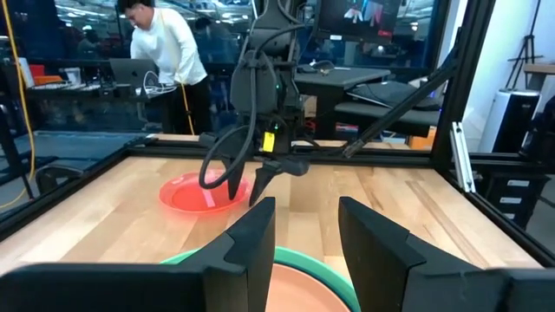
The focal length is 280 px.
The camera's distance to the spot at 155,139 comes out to 70 centimeters.
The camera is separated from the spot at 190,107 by 228 centimeters.
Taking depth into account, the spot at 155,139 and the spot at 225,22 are 269 centimeters apart.
